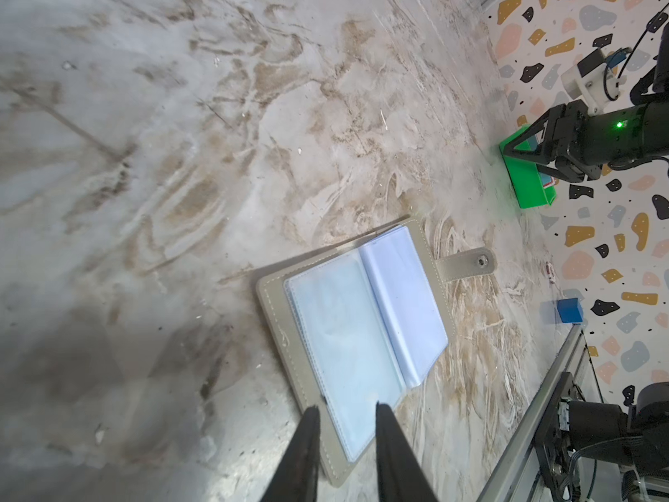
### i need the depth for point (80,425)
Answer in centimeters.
9.2 centimeters

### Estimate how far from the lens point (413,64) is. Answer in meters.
0.320 meters

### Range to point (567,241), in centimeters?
59.3 centimeters

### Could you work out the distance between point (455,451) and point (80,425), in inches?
9.1 inches

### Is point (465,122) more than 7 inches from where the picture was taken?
Yes

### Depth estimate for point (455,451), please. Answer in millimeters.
208 millimeters

